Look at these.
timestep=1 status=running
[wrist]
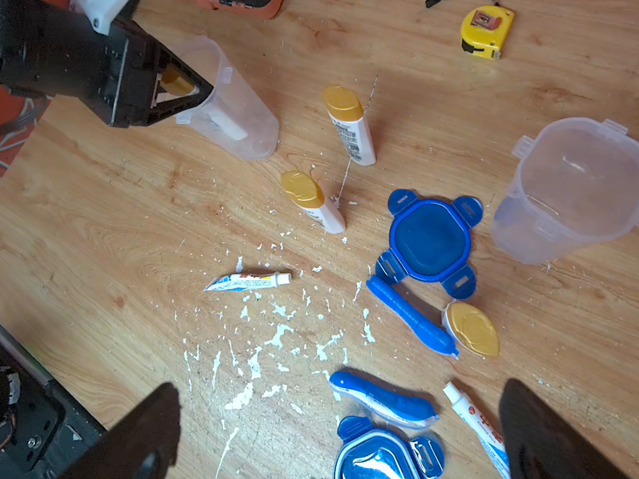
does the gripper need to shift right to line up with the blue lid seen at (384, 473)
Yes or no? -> Yes
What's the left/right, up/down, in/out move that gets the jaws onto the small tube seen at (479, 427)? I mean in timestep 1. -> 12.1 cm right / 20.5 cm down / 12.2 cm forward
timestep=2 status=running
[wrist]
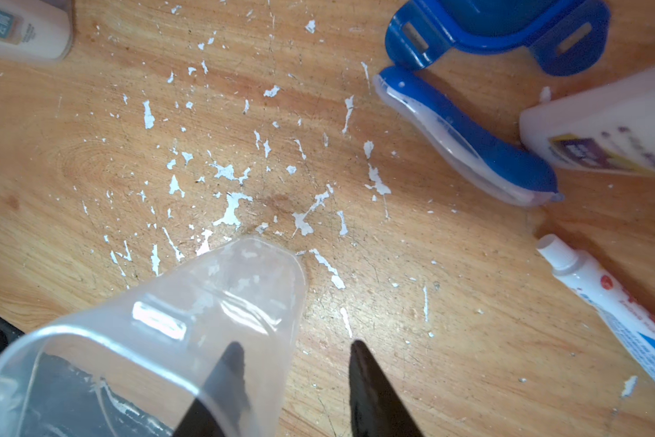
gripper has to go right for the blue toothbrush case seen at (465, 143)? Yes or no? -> Yes
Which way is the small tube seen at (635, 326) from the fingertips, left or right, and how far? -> 15.7 cm right
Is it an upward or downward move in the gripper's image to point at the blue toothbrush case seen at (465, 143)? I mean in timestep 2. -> Up
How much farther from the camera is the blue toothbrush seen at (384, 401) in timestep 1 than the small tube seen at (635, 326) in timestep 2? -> 18.6 cm
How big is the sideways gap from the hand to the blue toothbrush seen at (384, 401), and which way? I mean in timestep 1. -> 4.0 cm right
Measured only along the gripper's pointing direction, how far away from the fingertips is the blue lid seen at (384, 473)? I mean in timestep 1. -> 11.7 cm
